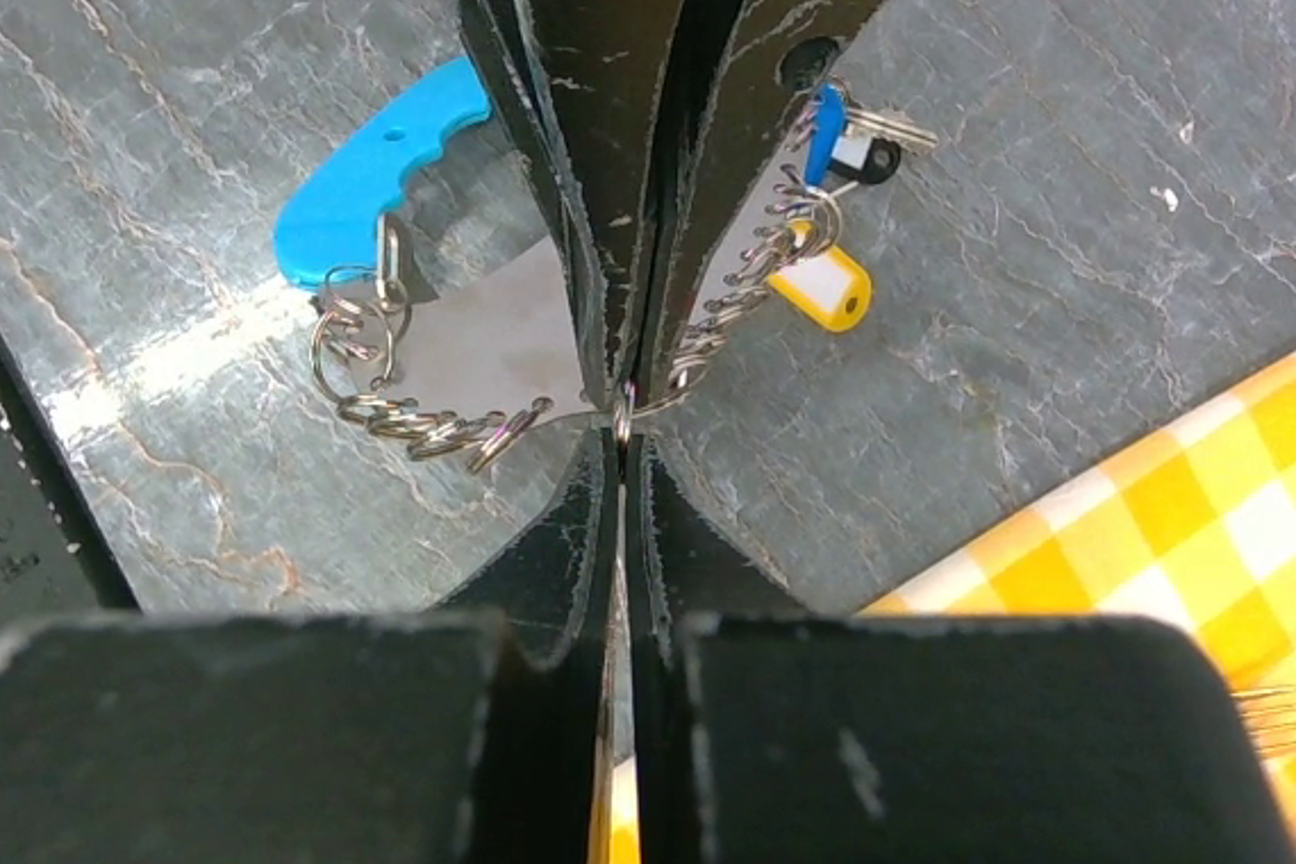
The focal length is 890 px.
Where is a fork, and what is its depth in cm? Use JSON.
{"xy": [1269, 710], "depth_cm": 27.9}
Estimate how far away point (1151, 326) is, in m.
0.297
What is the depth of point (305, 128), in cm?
27.2
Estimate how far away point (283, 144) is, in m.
0.271
